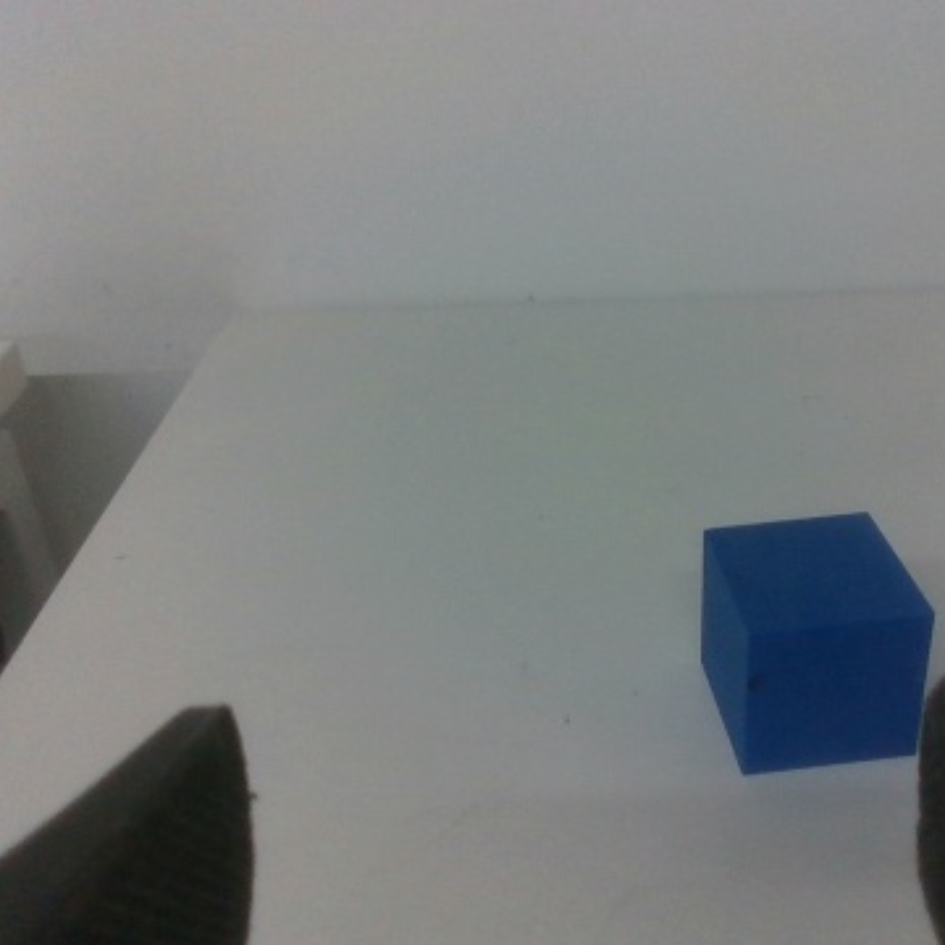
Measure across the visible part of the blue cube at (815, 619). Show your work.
Physical size ~ 6.9 cm
Endpoints: (805, 521), (830, 764)
Size in the image = sqrt((830 - 805)**2 + (764 - 521)**2) = 244 px
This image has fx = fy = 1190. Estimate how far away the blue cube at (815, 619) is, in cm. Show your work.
Distance from the camera = focal length * physical size / size in the image = 1190 * 6.9 / 244 = 33.7 cm
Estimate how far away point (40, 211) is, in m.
0.629
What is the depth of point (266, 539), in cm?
45.4
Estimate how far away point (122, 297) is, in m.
0.654
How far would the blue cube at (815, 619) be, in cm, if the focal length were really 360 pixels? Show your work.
Distance from the camera = focal length * physical size / size in the image = 360 * 6.9 / 244 = 10.2 cm
